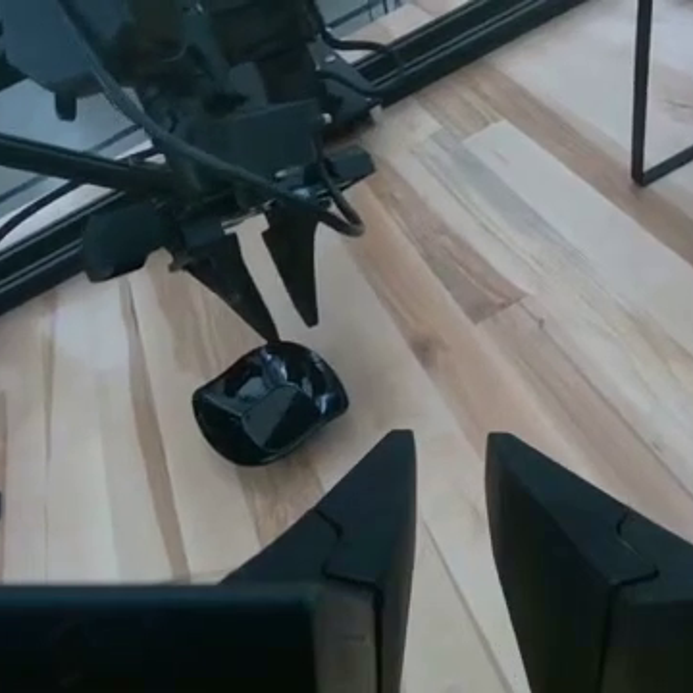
the teardrop plate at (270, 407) left or right of hand = left
fingers to the teardrop plate forward along the gripper's pointing direction = 24.5 cm
